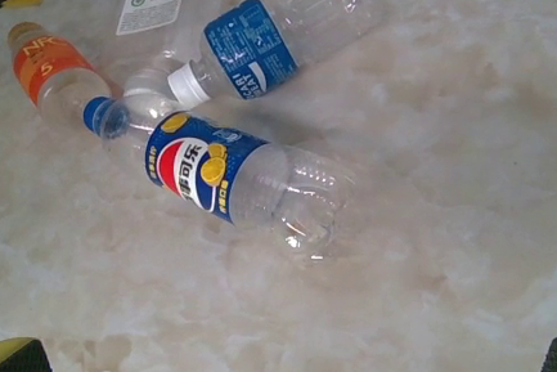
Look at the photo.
Would the white cap at pixel [187, 89] survive a crop that discards the left half of the image?
A) no
B) yes
A
If you walked around to the far side and faced the camera, would the orange-label bottle at pixel [46, 55] be on your right or left relative to the white cap at pixel [187, 89]?
A) right
B) left
A
In an image editor, if I drag the orange-label bottle at pixel [46, 55] horizontally until it overlaps the gripper, which direction, left or right, do I drag?
A) right
B) left
A
